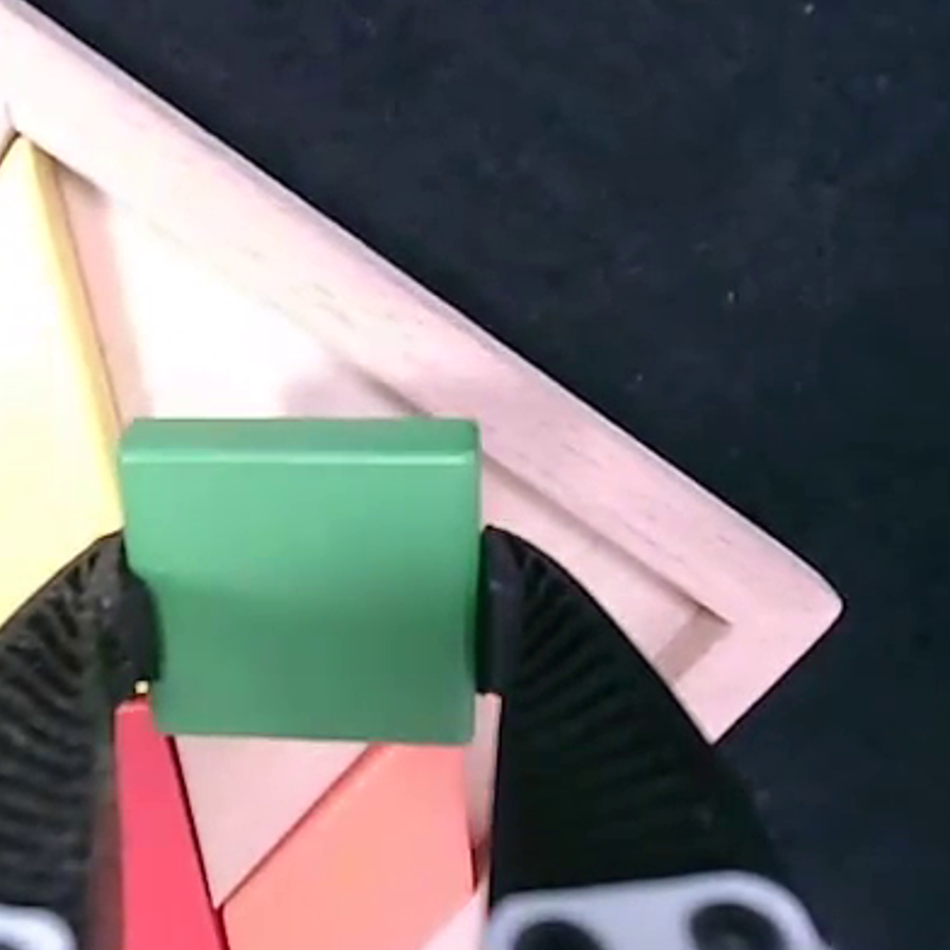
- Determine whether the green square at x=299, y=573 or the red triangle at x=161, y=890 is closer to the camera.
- the green square
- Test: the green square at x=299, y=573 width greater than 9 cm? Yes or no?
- no
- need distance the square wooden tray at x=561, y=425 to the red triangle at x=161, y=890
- 9.1 cm
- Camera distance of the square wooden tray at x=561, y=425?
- 13.7 cm
